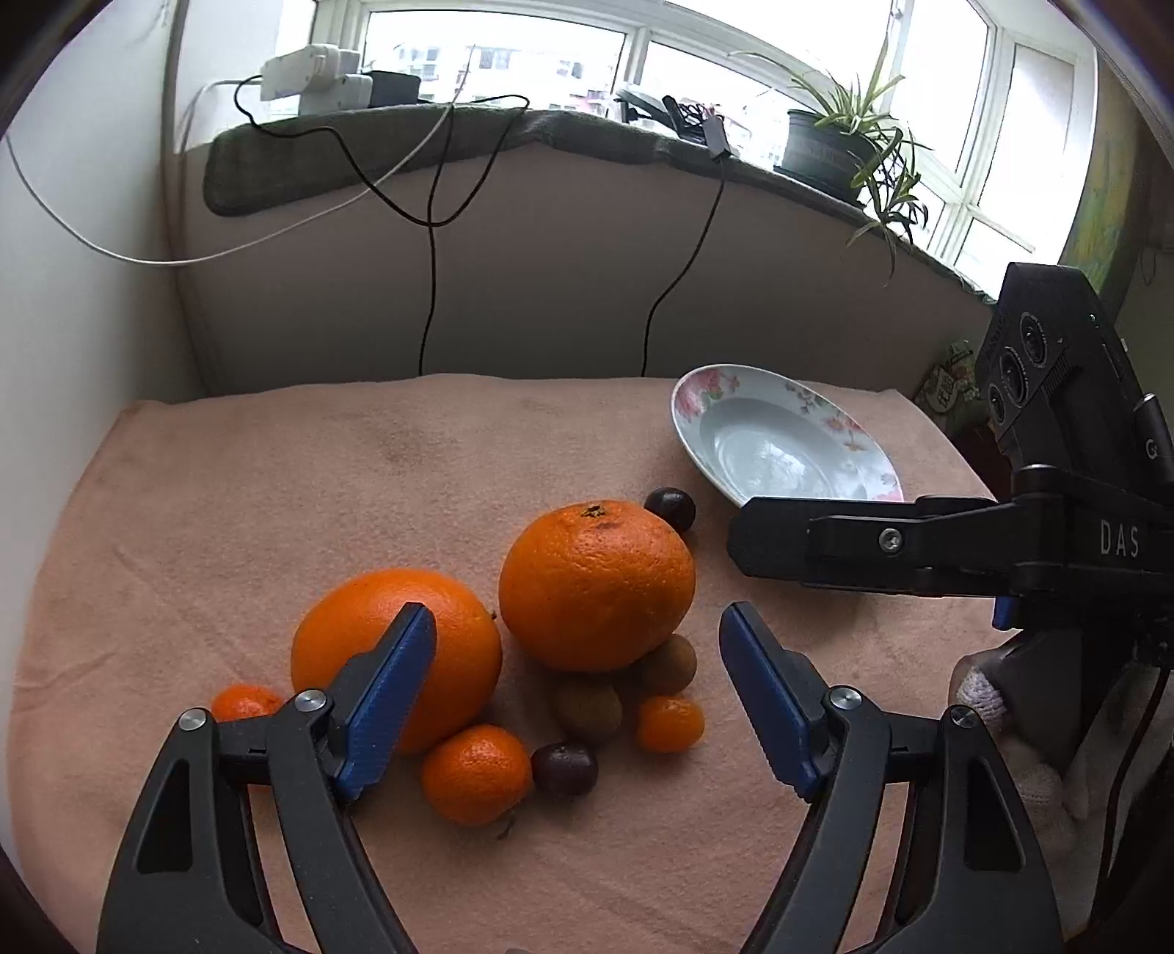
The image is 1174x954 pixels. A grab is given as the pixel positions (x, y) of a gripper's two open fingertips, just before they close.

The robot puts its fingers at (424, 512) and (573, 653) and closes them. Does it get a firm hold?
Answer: No

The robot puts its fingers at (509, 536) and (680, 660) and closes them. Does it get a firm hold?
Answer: Yes

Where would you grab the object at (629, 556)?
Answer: [[488, 553], [701, 633]]

